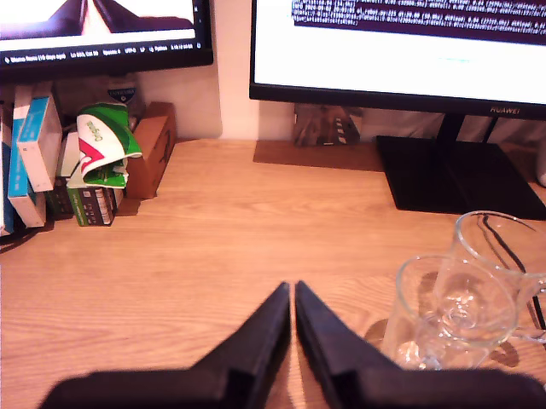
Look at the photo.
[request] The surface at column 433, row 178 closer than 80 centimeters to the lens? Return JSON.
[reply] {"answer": true}
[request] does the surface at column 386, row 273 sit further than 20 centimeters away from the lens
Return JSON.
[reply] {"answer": true}
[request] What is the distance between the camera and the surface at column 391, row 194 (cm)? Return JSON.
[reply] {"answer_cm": 48.4}
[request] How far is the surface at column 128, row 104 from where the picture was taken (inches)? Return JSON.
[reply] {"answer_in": 19.8}
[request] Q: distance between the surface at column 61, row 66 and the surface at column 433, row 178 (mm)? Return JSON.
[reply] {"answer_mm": 449}
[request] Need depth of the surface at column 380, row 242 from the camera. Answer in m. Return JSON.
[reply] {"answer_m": 0.410}
